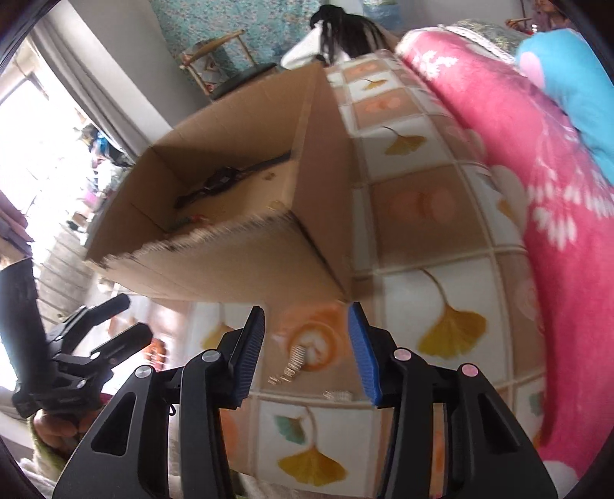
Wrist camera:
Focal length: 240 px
the spot at <362, 437> z distance from camera:
12.2 cm.
the spot at <345, 112> depth (from camera):
31.2 cm.
sensor-to-spot at <165, 127> distance:
126.6 cm.
the spot at <393, 219> depth estimate:
19.3 cm.
depth reading for the spot at <271, 216>:
8.8 cm.
